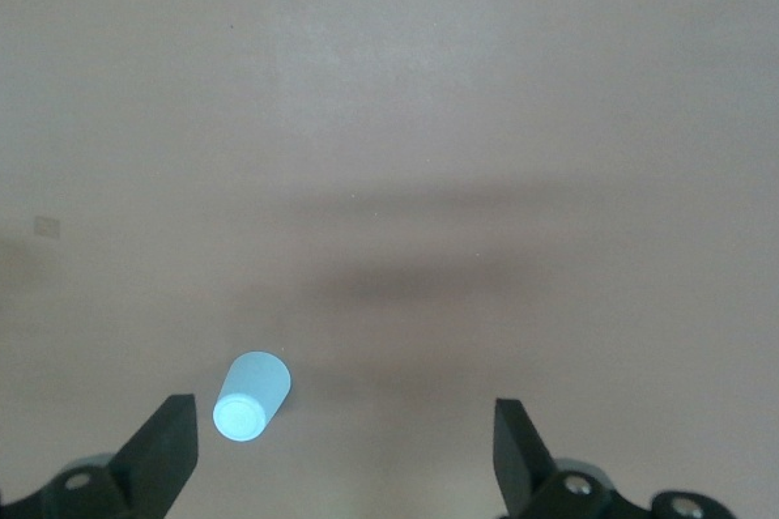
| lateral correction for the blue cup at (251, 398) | left |
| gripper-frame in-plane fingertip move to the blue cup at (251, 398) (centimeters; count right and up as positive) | (-12.4, -16.3) |
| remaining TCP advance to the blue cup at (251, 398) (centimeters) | 34.7 |
